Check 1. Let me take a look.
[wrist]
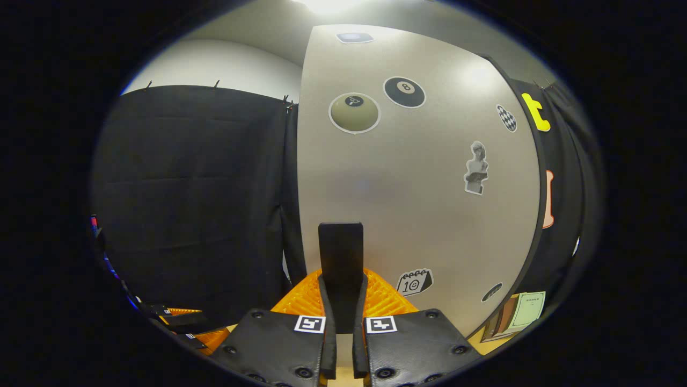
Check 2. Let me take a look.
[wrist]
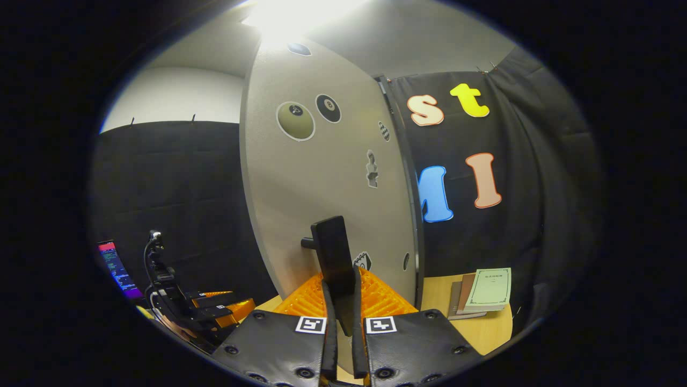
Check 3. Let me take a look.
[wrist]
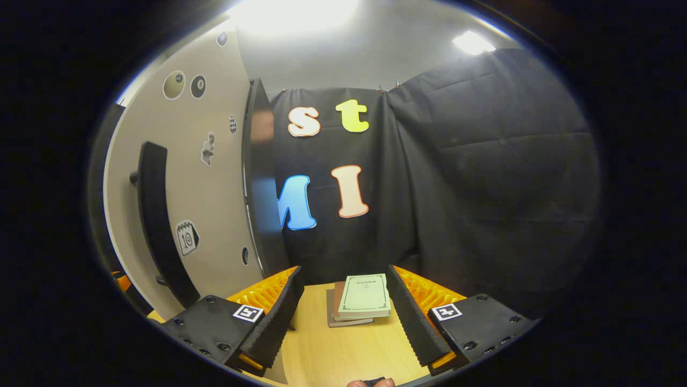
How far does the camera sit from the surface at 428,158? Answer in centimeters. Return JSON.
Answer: {"value_cm": 76.8}
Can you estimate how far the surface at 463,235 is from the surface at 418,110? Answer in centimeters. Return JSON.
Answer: {"value_cm": 76.3}
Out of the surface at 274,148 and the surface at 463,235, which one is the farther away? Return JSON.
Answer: {"value": "surface at 274,148"}
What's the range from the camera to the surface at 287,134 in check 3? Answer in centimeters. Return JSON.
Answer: {"value_cm": 83.6}
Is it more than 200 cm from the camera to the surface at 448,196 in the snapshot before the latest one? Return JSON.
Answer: {"value": false}
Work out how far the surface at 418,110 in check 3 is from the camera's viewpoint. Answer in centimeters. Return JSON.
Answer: {"value_cm": 77.3}
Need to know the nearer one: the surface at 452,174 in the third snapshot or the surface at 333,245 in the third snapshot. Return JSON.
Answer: {"value": "surface at 452,174 in the third snapshot"}
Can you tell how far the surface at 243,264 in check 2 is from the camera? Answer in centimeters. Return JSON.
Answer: {"value_cm": 74.8}
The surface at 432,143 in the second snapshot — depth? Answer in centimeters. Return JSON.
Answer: {"value_cm": 74.3}
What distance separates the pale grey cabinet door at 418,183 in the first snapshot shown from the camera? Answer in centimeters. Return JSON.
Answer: {"value_cm": 14.5}
